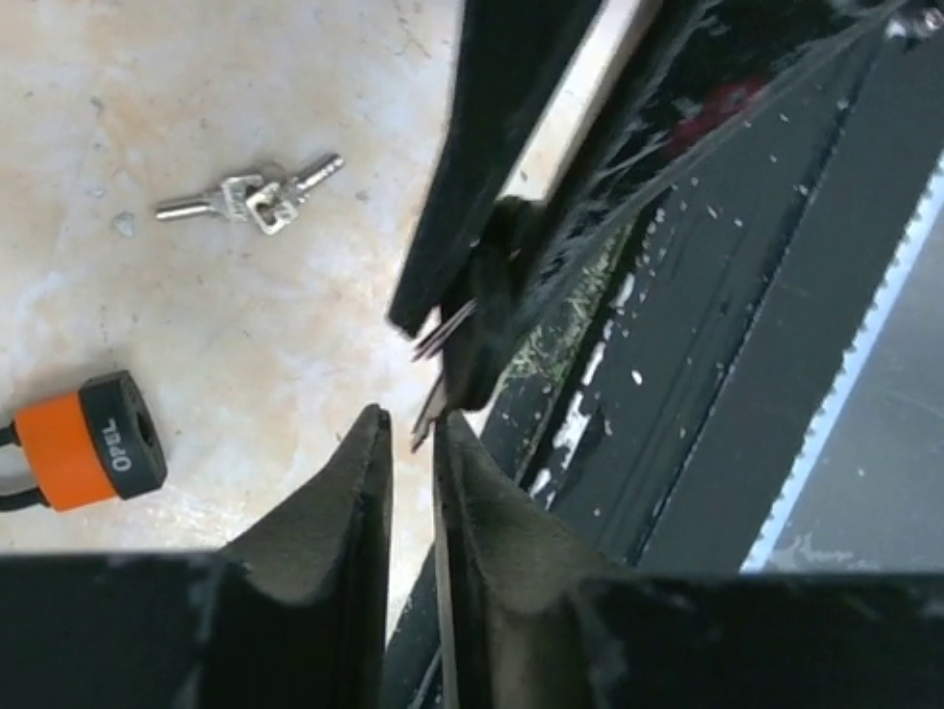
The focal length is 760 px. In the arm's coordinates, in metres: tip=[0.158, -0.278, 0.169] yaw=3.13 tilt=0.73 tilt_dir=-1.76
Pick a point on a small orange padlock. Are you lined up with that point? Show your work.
Small orange padlock: at (89, 442)
Spot straight below the gripper: (359, 319)
Error right in the image ≈ -0.100 m
Error up in the image ≈ -0.038 m
Image right, in the arm's axes = (cos(yaw), sin(yaw)) = (cos(3.13), sin(3.13)) = (-1.000, 0.012)
Image up, in the arm's axes = (-sin(yaw), cos(yaw)) = (-0.012, -1.000)
Move = error right × image right + error up × image up = -0.100 × (-1.000, 0.012) + (-0.038) × (-0.012, -1.000) = (0.100, 0.037) m
New position = tip + move = (0.158, -0.278) + (0.100, 0.037) = (0.258, -0.241) m
Distance to move = √(0.100² + 0.037²) = 0.107 m
Lined up (within 0.02 m)? 0.107 ≥ 0.02, so no
